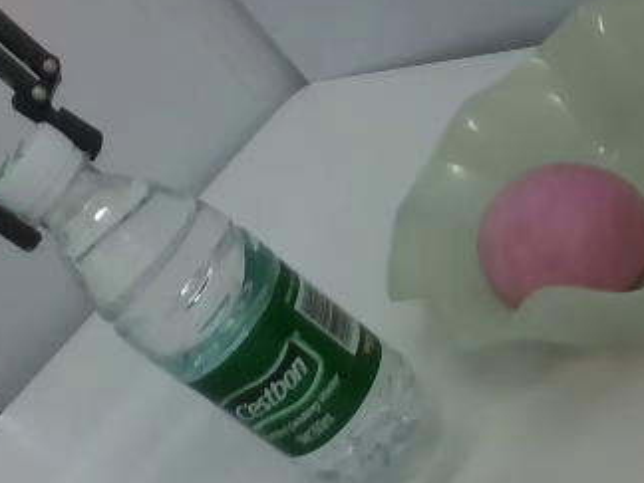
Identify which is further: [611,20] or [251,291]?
[611,20]

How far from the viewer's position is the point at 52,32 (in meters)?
0.879

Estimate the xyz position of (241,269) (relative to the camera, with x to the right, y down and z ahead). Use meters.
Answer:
(-0.029, 0.010, 0.428)

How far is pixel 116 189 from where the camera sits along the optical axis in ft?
1.379

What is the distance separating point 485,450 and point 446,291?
6.5cm

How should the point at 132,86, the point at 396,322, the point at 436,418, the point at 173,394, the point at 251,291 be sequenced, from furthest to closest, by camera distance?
1. the point at 132,86
2. the point at 173,394
3. the point at 396,322
4. the point at 436,418
5. the point at 251,291

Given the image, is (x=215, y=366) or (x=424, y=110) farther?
(x=424, y=110)

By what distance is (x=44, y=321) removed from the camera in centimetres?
90.7

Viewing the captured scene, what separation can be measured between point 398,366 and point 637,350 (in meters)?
0.092

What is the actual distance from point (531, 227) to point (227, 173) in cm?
49.8

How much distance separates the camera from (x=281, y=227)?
770mm

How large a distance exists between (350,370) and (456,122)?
152 mm

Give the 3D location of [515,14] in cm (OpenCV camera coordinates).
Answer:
(11.4, -13.3, 72.5)

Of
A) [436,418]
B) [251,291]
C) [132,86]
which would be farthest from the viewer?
[132,86]

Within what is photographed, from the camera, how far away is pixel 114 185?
42.1 cm

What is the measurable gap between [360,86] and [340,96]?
1.9 centimetres

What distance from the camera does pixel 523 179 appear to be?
1.536 feet

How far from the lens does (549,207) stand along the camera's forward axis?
0.450 m

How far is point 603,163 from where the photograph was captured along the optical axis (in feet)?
1.778

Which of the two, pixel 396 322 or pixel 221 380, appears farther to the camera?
pixel 396 322

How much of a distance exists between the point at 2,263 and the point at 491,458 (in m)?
0.529

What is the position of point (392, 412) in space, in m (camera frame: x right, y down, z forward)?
(0.028, 0.068, 0.472)

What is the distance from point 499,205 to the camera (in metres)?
0.469
